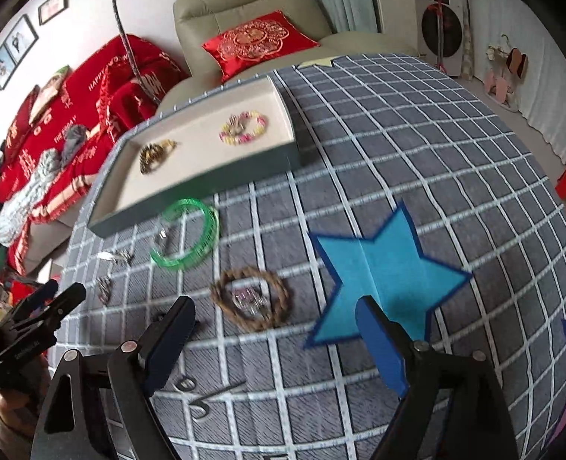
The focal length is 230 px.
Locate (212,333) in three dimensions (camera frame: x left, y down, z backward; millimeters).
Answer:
(53, 78, -156)

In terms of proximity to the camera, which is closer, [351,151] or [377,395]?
[377,395]

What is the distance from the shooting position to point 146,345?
0.06 m

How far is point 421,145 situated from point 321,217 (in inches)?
5.65

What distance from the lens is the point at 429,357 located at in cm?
6.1

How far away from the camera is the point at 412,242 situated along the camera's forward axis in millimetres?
155

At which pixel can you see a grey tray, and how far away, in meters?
(206, 181), 0.211 meters

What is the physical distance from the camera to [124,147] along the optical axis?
0.33 metres

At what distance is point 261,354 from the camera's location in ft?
0.46

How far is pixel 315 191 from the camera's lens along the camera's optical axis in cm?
20.1

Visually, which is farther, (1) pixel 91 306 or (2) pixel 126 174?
(2) pixel 126 174

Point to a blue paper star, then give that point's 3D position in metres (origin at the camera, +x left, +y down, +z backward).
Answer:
(385, 274), at (-0.073, 0.031, -0.149)

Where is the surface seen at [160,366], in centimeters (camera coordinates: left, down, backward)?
(4.5, 5.0, -6.4)

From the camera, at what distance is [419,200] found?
0.562ft

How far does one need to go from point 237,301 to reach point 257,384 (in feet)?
0.21

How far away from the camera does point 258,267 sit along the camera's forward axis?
17.7 centimetres

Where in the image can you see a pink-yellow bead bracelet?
(245, 127)

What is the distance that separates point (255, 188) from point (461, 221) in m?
0.19

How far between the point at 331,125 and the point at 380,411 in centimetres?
28.0

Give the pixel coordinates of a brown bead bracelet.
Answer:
(155, 153)

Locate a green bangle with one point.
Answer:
(185, 239)

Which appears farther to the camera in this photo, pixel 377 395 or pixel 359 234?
pixel 359 234

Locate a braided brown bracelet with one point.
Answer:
(250, 299)
